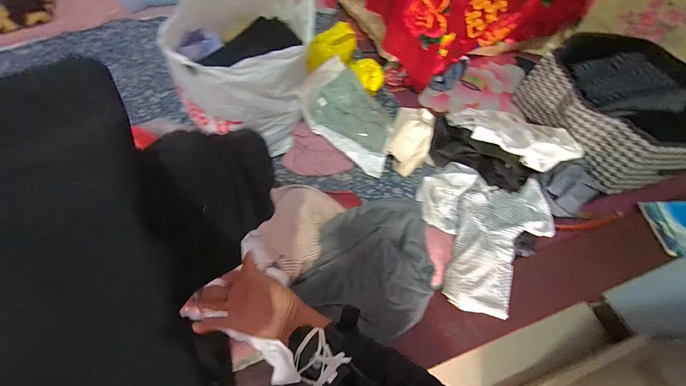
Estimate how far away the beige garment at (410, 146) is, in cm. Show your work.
Edges: (421, 108), (402, 176)
Actual size: about 19.3 cm
Apparent size = sqrt((421 - 402)^2 + (176 - 108)^2) = 71 px
Focal length: about 290 px
Depth = focal length * actual size / apparent size = 290 * 19.3 / 71 = 78.8 cm
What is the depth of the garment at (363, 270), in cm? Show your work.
Edges: (291, 287), (434, 288)
Actual size: about 29.6 cm
Apparent size = sqrt((434 - 291)^2 + (288 - 287)^2) = 143 px
Depth = focal length * actual size / apparent size = 290 * 29.6 / 143 = 60.0 cm
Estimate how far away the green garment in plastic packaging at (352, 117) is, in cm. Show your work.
Edges: (306, 77), (384, 167)
Actual size: about 31.8 cm
Apparent size = sqrt((384 - 306)^2 + (167 - 77)^2) = 119 px
Depth = focal length * actual size / apparent size = 290 * 31.8 / 119 = 77.5 cm
